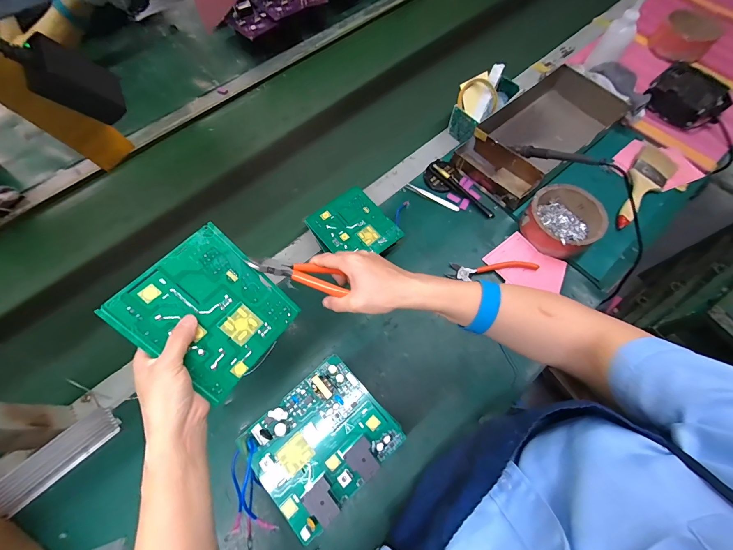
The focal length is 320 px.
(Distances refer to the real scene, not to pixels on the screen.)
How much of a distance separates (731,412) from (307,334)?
446 mm

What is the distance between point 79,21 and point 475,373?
1090mm

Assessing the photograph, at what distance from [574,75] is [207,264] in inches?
30.47

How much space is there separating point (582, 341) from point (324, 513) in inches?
10.92

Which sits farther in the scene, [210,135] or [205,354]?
[210,135]

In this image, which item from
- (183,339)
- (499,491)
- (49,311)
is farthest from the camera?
(49,311)

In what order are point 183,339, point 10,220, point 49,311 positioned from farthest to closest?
point 10,220 > point 49,311 > point 183,339

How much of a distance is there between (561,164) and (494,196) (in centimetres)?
12.6

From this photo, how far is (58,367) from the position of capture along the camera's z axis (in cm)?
47.4

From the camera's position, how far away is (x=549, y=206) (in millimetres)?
597

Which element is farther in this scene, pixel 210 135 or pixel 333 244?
pixel 210 135

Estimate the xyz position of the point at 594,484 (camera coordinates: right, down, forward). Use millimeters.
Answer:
(133, 123, 190)

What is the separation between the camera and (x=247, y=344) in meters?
0.33

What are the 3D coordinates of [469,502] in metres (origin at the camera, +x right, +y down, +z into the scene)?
(0.073, 0.161, 0.230)

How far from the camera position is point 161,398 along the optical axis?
0.27 metres

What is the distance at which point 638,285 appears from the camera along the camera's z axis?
4.114 ft

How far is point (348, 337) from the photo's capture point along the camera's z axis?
1.705ft

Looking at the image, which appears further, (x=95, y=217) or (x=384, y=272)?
(x=95, y=217)

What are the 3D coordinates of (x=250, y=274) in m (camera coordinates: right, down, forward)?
(-0.122, 0.000, 0.341)

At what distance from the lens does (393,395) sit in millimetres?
485

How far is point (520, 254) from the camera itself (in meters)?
0.57

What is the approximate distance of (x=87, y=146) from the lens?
0.904 feet

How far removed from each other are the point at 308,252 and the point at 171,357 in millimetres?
328
